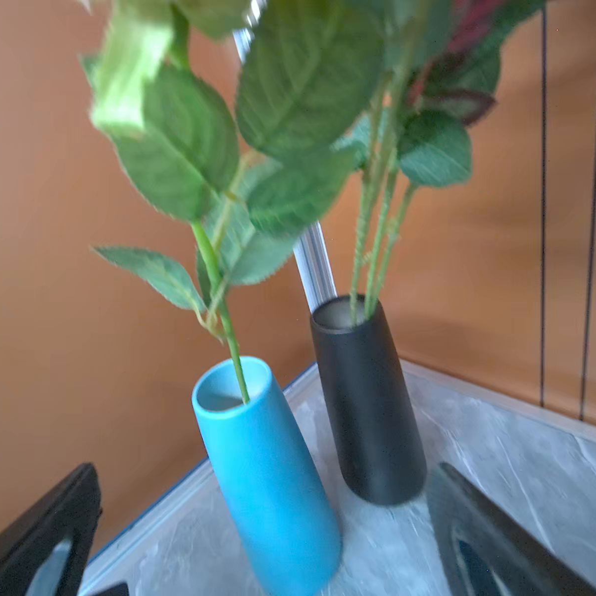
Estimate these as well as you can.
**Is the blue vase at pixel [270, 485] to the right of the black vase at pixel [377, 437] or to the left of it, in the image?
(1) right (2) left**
2

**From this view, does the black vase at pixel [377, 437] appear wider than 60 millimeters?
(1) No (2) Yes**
2

